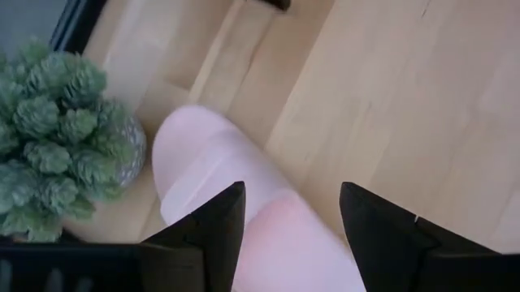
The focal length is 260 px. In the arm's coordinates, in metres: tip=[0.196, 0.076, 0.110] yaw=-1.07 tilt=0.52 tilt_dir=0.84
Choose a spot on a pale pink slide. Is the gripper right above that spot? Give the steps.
Pale pink slide: pixel (295, 259)
Going straight down, the gripper lands at: (301, 189)
Offset right in the picture ≈ -0.004 m
Offset up in the picture ≈ -0.053 m
Picture right, in the arm's axes = (cos(yaw), sin(yaw)) = (cos(-1.07), sin(-1.07)) = (0.480, -0.877)
Picture up, in the arm's axes = (-sin(yaw), cos(yaw)) = (0.877, 0.480)
Move = offset right × picture right + offset up × picture up = -0.004 × (0.480, -0.877) + (-0.053) × (0.877, 0.480) = (-0.048, -0.022) m
Target = tip + move = (0.196, 0.076) + (-0.048, -0.022) = (0.148, 0.054) m
Distance to move = √((-0.048)² + (-0.022)²) = 0.053 m
Lined up (within 0.02 m)? 0.053 ≥ 0.02, so no
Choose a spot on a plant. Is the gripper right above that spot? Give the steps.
Plant: pixel (66, 150)
Going straight down, the gripper lands at: (301, 189)
Offset right in the picture ≈ -0.144 m
Offset up in the picture ≈ 0.026 m
Picture right, in the arm's axes = (cos(yaw), sin(yaw)) = (cos(-1.07), sin(-1.07)) = (0.480, -0.877)
Picture up, in the arm's axes = (-sin(yaw), cos(yaw)) = (0.877, 0.480)
Move = offset right × picture right + offset up × picture up = -0.144 × (0.480, -0.877) + 0.026 × (0.877, 0.480) = (-0.046, 0.139) m
Target = tip + move = (0.196, 0.076) + (-0.046, 0.139) = (0.150, 0.215) m
Distance to move = √((-0.046)² + 0.139²) = 0.146 m
Lined up (within 0.02 m)? 0.146 ≥ 0.02, so no
